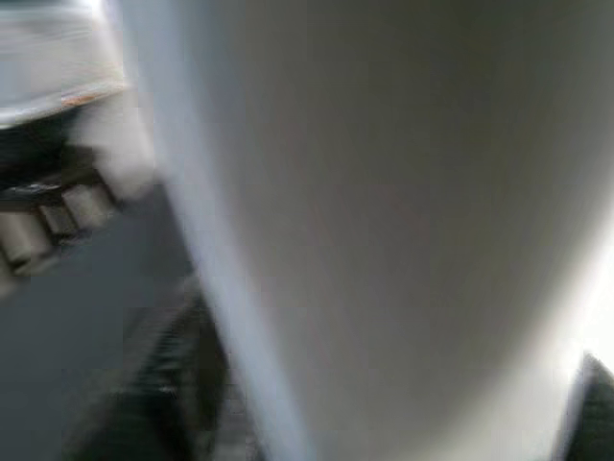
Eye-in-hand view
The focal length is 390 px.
How far away from the viewer does the surface at (461,323) sit?
Answer:
3 inches
What's the z-distance of the surface at (289,25) from the camera?
Answer:
2 inches
Has the surface at (541,84) got more than 5 inches of space between it and the camera? (Y/N)
Answer:
N
What's the z-distance of the surface at (321,110) from the camera?
Answer:
2 inches
How far away from the viewer does the surface at (507,198) sit?
Answer:
3 inches
